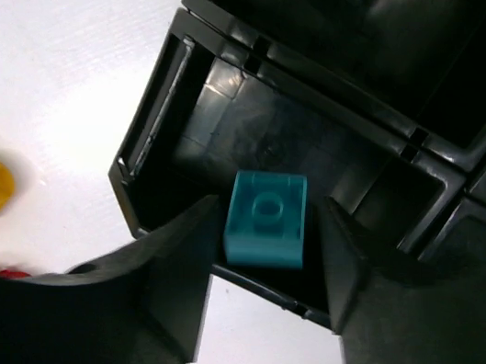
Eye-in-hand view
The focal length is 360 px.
What's the sideways correction so the jaws line up with the black plastic tray at (426, 38)? A rough figure will do.
Answer: Compared with the fingertips, the black plastic tray at (426, 38) sits off to the side by 101 millimeters right.
Please estimate how far the black plastic tray at (426, 38) lies ahead of the gripper tips along its pointing axis. A rough figure will do.
Answer: Along the tool axis, the black plastic tray at (426, 38) sits beyond the tool tip by 135 millimeters.
